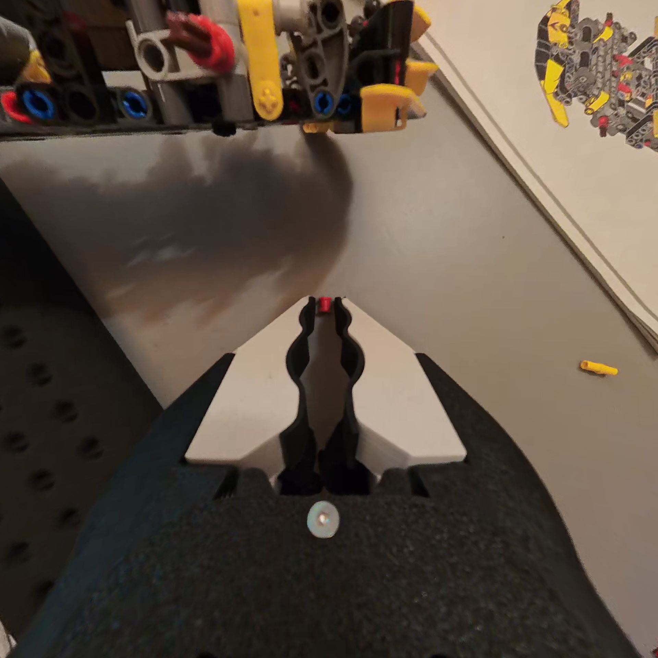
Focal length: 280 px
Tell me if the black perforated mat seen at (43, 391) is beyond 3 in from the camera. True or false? True
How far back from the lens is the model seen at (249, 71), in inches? Roughly 2.8 in.
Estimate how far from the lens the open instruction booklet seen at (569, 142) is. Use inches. Around 6.0 in.
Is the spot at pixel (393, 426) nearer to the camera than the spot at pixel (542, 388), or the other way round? The spot at pixel (393, 426).
